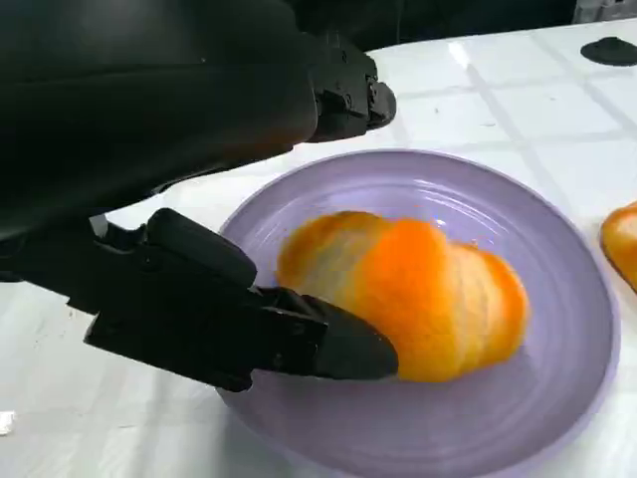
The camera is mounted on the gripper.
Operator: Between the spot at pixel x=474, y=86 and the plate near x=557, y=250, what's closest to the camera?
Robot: The plate near x=557, y=250
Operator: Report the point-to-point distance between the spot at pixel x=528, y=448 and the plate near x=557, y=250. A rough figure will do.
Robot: 4 in
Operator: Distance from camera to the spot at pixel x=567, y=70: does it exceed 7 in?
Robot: Yes
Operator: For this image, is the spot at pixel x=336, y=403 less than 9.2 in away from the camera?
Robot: Yes
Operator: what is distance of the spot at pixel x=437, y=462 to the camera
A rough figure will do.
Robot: 6 in
